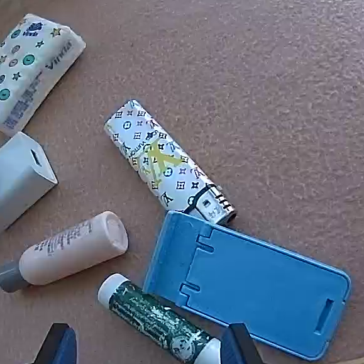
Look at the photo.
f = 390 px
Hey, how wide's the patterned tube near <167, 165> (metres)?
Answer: I'd put it at 0.023 metres.
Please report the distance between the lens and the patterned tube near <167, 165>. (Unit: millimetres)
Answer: I'd estimate 169 millimetres.
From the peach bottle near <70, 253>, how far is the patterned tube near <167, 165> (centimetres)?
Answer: Around 5.8 centimetres.
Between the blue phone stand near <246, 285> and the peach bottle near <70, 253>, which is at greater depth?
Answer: The peach bottle is the farther one.
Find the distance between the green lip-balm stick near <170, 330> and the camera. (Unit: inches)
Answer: About 5.8 inches.
